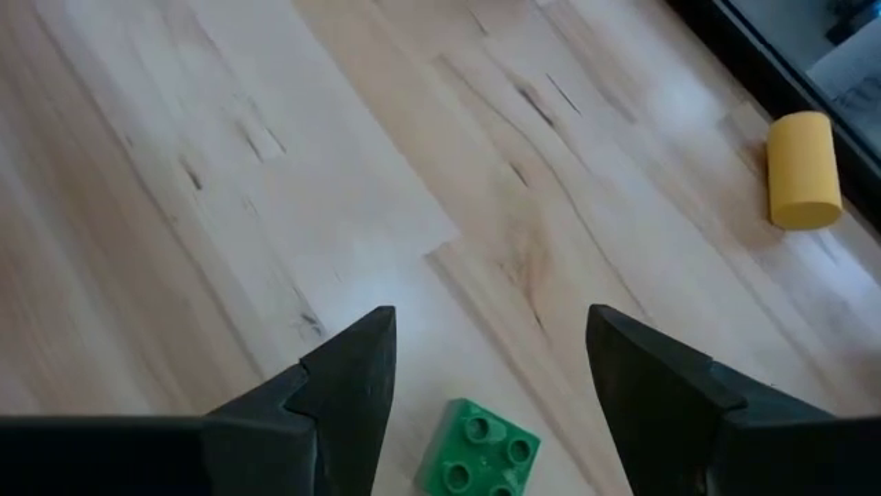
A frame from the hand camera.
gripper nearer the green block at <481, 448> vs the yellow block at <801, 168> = green block
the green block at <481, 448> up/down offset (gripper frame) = down by 61 mm
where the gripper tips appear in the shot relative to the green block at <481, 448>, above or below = above
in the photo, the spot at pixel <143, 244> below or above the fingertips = above
